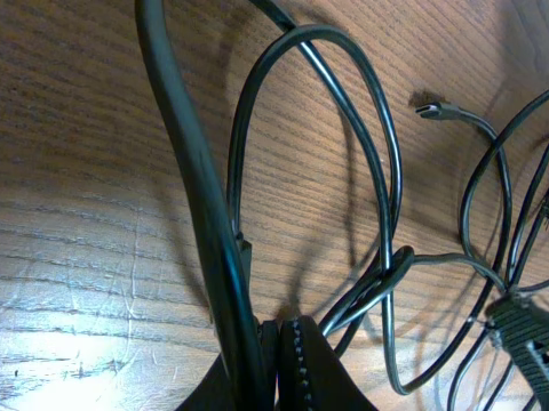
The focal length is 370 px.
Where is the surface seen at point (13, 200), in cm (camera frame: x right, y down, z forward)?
(-7.1, -0.1, 10.0)

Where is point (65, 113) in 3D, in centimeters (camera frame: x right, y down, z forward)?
(-5.7, -2.5, 10.1)

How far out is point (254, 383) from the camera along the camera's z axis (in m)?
0.06

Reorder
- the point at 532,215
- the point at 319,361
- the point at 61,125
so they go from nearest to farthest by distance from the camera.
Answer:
1. the point at 319,361
2. the point at 61,125
3. the point at 532,215

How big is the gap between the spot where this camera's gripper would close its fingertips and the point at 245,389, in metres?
0.03

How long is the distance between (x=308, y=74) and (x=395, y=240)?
0.10 meters

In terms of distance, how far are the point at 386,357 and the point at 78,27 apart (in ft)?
0.66

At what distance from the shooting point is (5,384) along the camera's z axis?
111mm

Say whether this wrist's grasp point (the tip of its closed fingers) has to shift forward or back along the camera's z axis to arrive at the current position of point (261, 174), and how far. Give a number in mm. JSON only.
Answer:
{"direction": "forward", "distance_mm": 43}

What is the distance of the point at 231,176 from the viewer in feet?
0.42

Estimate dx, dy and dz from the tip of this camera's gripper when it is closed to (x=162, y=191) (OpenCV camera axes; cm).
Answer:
(-3.6, -3.8, 2.5)

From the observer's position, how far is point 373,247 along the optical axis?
183mm

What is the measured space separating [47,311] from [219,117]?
0.263 feet

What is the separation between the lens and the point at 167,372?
0.458ft

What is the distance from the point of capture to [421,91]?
0.17m

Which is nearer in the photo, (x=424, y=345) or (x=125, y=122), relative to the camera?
(x=125, y=122)

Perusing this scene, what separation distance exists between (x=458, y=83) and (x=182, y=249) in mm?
156

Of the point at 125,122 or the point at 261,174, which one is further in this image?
the point at 261,174

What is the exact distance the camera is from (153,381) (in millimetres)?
138

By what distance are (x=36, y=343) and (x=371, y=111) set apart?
0.486ft

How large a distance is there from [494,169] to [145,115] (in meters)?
0.21

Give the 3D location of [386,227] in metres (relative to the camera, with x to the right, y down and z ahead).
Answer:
(0.053, 0.011, 0.175)

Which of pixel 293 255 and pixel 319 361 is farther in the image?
pixel 293 255

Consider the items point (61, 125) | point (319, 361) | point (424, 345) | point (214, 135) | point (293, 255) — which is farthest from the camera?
point (424, 345)

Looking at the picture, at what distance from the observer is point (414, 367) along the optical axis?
0.774ft

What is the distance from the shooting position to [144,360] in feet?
0.44

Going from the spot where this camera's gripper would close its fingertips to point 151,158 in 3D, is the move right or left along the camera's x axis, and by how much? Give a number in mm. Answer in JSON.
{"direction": "left", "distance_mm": 38}
